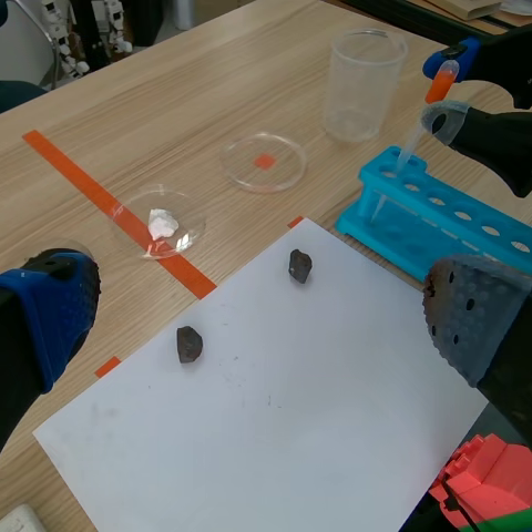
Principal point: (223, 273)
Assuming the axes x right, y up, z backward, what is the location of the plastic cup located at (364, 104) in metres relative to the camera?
(0.147, 0.177, -0.454)
